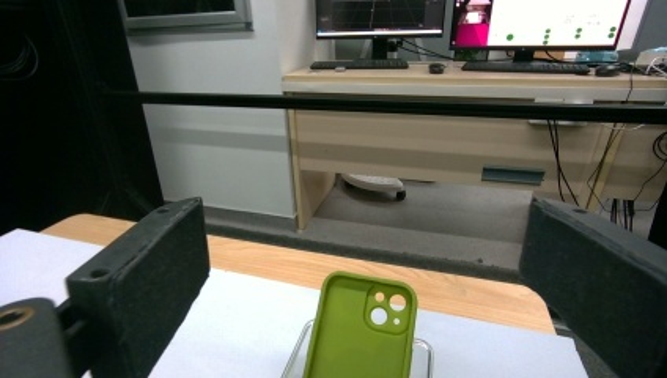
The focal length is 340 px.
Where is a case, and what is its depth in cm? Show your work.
Location: (362, 331)
Edge pixels: (313, 323), (412, 335)
Size in pixels = √((412 - 313)² + (335 - 323)²) = 100 px
True size ≈ 7.5 cm
Depth = focal length · true size / size in pixels = 340 · 7.5 / 100 = 25.5 cm
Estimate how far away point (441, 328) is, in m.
0.36
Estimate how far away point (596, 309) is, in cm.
7.2
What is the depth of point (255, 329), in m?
0.36
